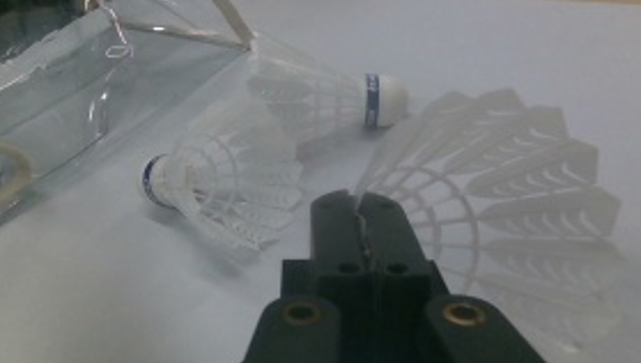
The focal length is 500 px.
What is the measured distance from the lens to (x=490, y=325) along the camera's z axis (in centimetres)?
6.9

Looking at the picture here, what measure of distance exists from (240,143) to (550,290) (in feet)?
0.443

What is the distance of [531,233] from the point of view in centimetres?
14.5

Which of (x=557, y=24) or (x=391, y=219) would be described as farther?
(x=557, y=24)

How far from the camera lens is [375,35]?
339 millimetres

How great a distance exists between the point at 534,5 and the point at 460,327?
0.303 metres

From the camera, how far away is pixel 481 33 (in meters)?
0.308

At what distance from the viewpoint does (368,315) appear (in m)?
0.083

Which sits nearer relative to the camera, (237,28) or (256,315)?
(256,315)

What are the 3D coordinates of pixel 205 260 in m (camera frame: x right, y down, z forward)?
(-0.050, 0.035, 0.215)

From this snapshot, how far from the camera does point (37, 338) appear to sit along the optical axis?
0.664ft

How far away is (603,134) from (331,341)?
0.646 ft

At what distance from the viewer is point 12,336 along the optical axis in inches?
8.13

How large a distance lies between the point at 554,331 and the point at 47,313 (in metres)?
0.200

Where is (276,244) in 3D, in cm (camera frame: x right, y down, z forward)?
(-1.9, 2.7, 21.3)

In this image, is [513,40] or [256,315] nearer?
[256,315]

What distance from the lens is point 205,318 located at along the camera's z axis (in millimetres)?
191
